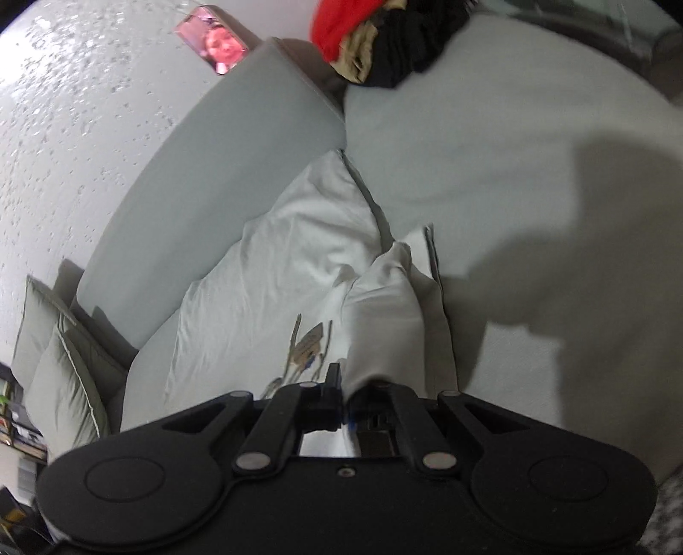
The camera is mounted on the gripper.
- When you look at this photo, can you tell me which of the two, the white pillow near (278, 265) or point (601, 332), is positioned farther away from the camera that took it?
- The white pillow near (278, 265)
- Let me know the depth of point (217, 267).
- Roughly 557 millimeters
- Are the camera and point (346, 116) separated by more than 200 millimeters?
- Yes
